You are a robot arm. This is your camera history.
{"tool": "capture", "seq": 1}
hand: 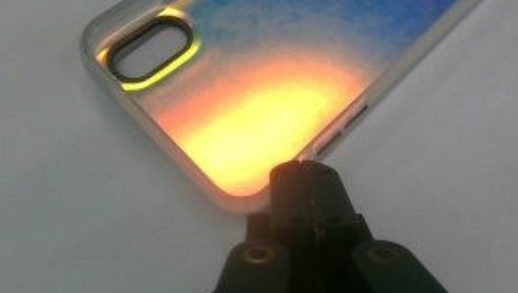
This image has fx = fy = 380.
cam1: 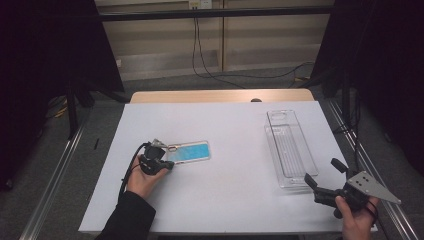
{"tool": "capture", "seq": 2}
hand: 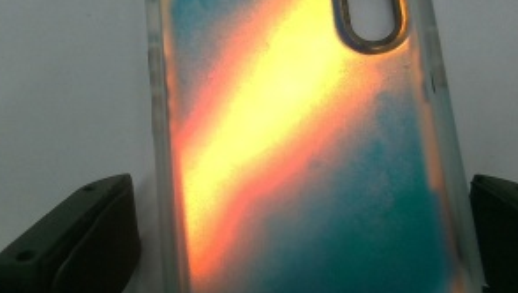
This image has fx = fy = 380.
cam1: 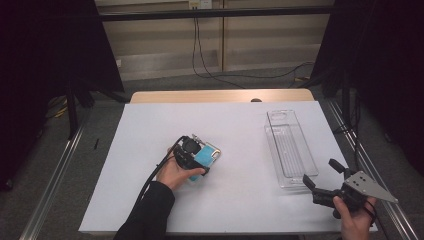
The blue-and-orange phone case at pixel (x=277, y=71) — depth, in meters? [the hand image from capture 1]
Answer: Its depth is about 0.129 meters.
